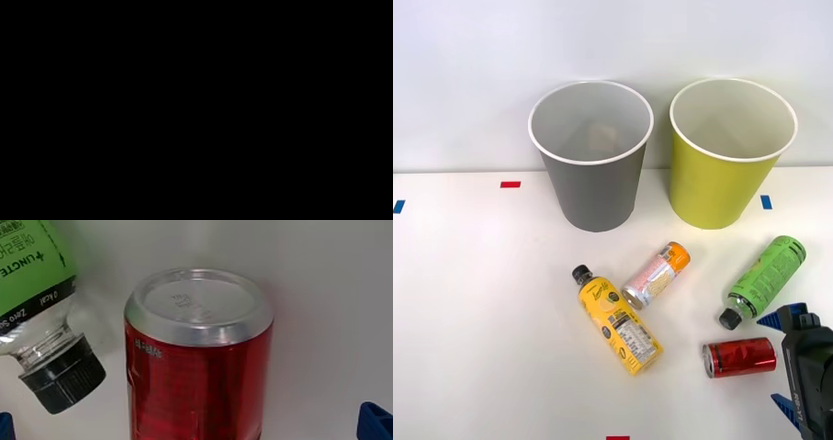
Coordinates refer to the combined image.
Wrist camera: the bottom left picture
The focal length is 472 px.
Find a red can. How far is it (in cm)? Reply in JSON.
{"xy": [199, 410], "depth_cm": 15.3}
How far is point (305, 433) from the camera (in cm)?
20.2
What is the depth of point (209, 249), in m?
0.187
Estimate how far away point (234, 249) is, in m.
0.182
